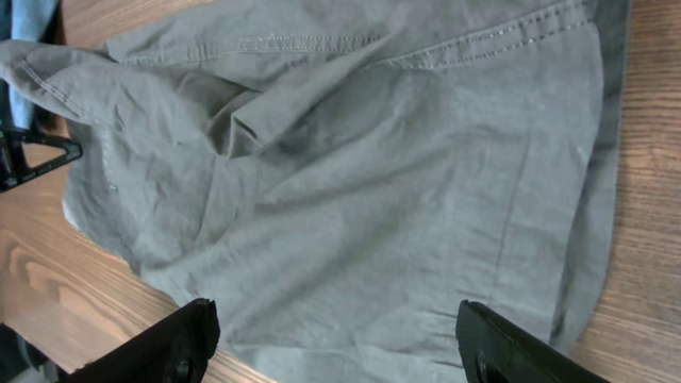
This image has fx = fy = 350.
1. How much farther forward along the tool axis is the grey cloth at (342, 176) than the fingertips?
14.1 centimeters.
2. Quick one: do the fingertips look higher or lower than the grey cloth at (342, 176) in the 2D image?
Lower.
